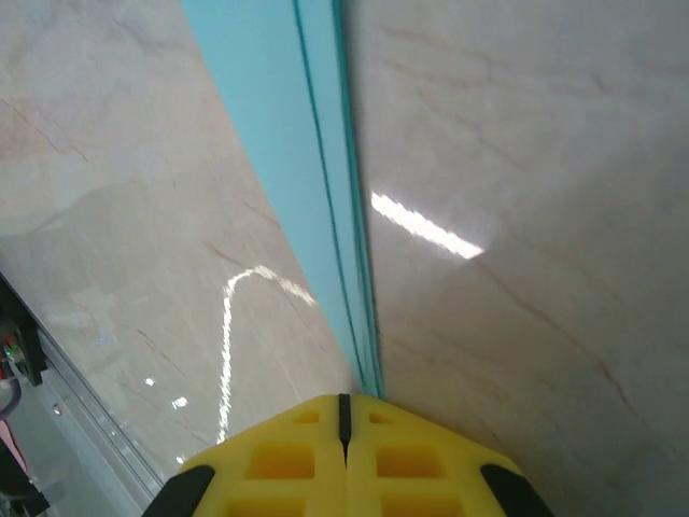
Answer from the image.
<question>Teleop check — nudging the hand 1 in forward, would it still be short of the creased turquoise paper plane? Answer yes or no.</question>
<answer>No.</answer>
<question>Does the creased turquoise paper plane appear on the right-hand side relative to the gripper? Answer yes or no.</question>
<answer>No.</answer>
